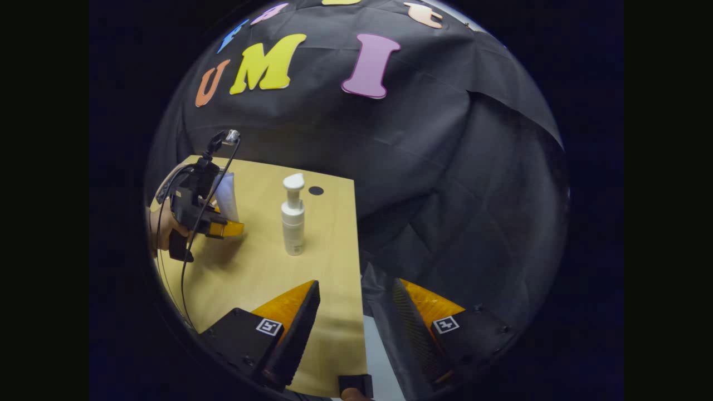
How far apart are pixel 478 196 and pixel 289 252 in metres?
0.70

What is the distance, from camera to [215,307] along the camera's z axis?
245mm

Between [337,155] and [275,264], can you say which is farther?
[337,155]

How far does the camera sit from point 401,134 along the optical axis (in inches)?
26.49

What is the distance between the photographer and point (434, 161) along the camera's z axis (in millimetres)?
763

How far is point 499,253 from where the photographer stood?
1.645ft

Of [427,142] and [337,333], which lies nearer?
[337,333]

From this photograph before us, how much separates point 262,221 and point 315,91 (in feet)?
1.87

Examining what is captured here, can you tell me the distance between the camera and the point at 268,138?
0.66 metres

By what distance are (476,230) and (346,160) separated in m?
0.64

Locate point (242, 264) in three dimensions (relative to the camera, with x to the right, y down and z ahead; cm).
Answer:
(-25.8, 12.2, 35.3)

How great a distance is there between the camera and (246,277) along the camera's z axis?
0.33 meters

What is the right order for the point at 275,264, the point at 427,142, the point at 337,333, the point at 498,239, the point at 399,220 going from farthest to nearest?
the point at 399,220 → the point at 427,142 → the point at 498,239 → the point at 275,264 → the point at 337,333

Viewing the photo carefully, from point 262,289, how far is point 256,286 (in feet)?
0.05

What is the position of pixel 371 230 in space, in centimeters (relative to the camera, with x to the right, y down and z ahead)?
(10.1, 8.7, 105.4)

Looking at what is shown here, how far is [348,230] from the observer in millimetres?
535

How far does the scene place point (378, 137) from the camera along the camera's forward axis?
68.2 centimetres

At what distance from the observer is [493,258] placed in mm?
524

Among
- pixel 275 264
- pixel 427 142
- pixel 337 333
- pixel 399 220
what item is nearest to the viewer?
pixel 337 333

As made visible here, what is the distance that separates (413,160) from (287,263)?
691 millimetres

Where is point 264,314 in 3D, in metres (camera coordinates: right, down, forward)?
(-0.053, 0.065, 0.084)

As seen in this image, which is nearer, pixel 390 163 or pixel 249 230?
pixel 249 230

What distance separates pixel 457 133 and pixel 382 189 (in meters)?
0.47
